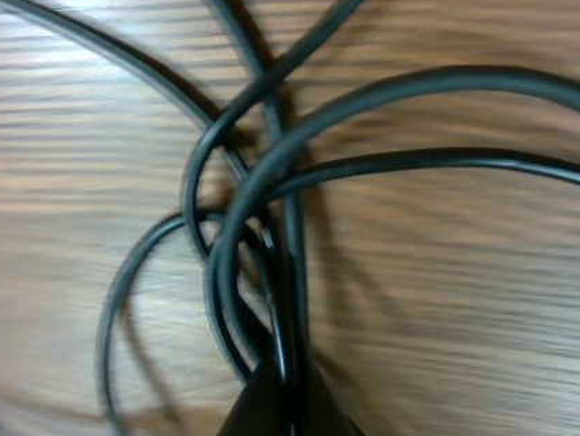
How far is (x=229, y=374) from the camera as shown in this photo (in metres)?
0.120

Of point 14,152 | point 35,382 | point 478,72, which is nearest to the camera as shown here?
point 478,72

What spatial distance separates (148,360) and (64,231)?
43mm

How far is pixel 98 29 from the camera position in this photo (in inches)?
3.71

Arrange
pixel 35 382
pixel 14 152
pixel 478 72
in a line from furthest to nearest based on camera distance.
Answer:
pixel 35 382, pixel 14 152, pixel 478 72

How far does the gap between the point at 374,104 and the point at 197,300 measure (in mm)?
65

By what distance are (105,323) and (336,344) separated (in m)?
0.065

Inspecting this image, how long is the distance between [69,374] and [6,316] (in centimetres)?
2.6

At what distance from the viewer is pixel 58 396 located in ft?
0.463

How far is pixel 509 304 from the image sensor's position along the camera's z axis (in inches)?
3.71

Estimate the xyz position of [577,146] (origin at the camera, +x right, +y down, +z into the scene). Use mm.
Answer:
(52, -13, 81)

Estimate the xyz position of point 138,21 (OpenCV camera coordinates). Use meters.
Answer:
(-0.031, -0.040, 0.092)

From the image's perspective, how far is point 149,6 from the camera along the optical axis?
0.090m

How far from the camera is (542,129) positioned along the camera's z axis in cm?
8.1

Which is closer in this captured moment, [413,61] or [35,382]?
[413,61]

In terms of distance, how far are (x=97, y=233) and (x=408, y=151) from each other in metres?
0.079

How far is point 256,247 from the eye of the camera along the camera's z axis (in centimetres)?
9.8

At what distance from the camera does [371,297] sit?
10.2 cm

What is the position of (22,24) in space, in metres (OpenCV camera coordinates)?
(-0.059, -0.043, 0.098)

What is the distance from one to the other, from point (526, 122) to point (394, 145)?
24mm

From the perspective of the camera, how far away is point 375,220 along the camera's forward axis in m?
0.095

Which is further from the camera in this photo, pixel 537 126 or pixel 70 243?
pixel 70 243
